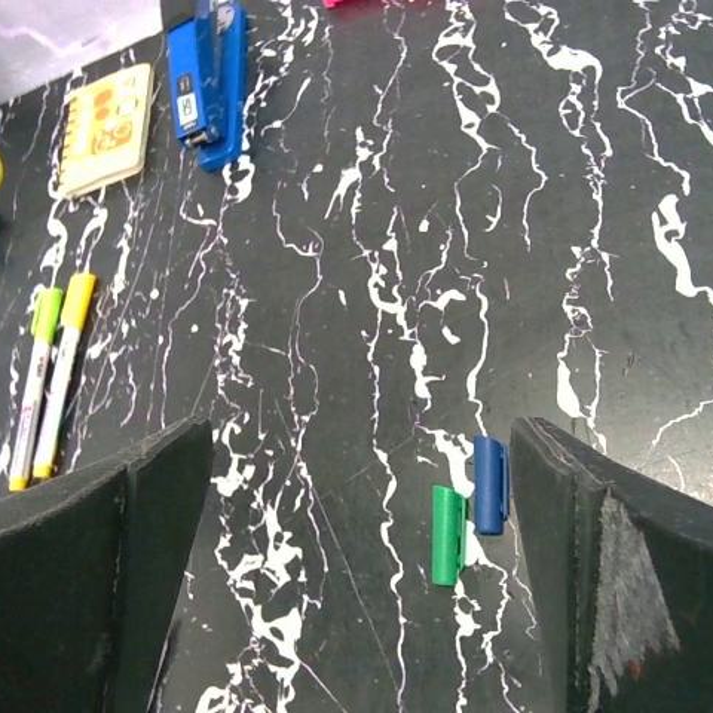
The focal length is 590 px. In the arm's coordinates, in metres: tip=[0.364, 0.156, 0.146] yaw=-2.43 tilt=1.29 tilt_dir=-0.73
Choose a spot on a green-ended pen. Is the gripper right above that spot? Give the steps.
Green-ended pen: pixel (447, 553)
Where the gripper would land: (488, 499)
Error right in the picture ≈ -0.017 m
Error up in the picture ≈ -0.023 m
Picture right, in the arm's axes = (cos(yaw), sin(yaw)) = (cos(-2.43), sin(-2.43)) = (-0.757, -0.653)
Picture up, in the arm's axes = (-sin(yaw), cos(yaw)) = (0.653, -0.757)
Move = error right · picture right + error up · picture up = -0.017 · (-0.757, -0.653) + (-0.023) · (0.653, -0.757) = (-0.002, 0.029) m
New position = tip + move = (0.364, 0.156) + (-0.002, 0.029) = (0.362, 0.185) m
Length of the move = √((-0.002)² + 0.029²) = 0.029 m
Lined up (within 0.02 m)? 0.029 ≥ 0.02, so no
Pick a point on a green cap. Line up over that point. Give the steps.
Green cap: pixel (45, 318)
Where the gripper would land: (488, 499)
Error right in the picture ≈ -0.300 m
Error up in the picture ≈ 0.144 m
Picture right, in the arm's axes = (cos(yaw), sin(yaw)) = (cos(-2.43), sin(-2.43)) = (-0.757, -0.653)
Picture up, in the arm's axes = (-sin(yaw), cos(yaw)) = (0.653, -0.757)
Move = error right · picture right + error up · picture up = -0.300 · (-0.757, -0.653) + 0.144 · (0.653, -0.757) = (0.321, 0.087) m
New position = tip + move = (0.364, 0.156) + (0.321, 0.087) = (0.685, 0.243) m
Length of the move = √(0.321² + 0.087²) = 0.333 m
Lined up before moving (within 0.02 m)? 0.333 ≥ 0.02, so no
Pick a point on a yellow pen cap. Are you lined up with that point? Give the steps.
Yellow pen cap: pixel (82, 282)
Where the gripper would land: (488, 499)
Error right in the picture ≈ -0.270 m
Error up in the picture ≈ 0.165 m
Picture right, in the arm's axes = (cos(yaw), sin(yaw)) = (cos(-2.43), sin(-2.43)) = (-0.757, -0.653)
Picture up, in the arm's axes = (-sin(yaw), cos(yaw)) = (0.653, -0.757)
Move = error right · picture right + error up · picture up = -0.270 · (-0.757, -0.653) + 0.165 · (0.653, -0.757) = (0.312, 0.051) m
New position = tip + move = (0.364, 0.156) + (0.312, 0.051) = (0.676, 0.207) m
Length of the move = √(0.312² + 0.051²) = 0.316 m
Lined up (within 0.02 m)? 0.316 ≥ 0.02, so no
